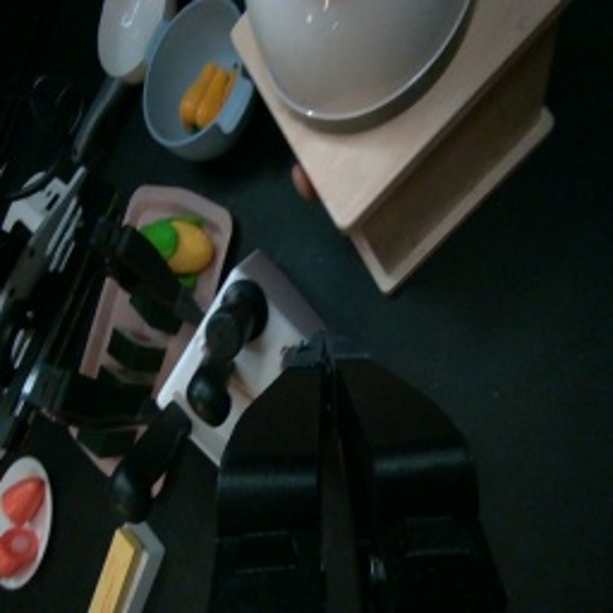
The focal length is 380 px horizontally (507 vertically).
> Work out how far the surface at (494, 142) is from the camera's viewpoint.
241 mm
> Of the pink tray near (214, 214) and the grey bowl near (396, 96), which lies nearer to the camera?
the grey bowl
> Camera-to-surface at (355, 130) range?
199 mm
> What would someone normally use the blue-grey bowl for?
It is normally used to hold or serve food.
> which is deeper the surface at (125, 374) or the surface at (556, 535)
the surface at (125, 374)
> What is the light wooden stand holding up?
A rounded, glossy pale dish is sitting on top of the wooden stand.
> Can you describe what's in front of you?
I see a dark surface with a light wooden stand holding a rounded pale dish, a blue-grey bowl, a pink tray, a white block with black handles, and some toy-like food.
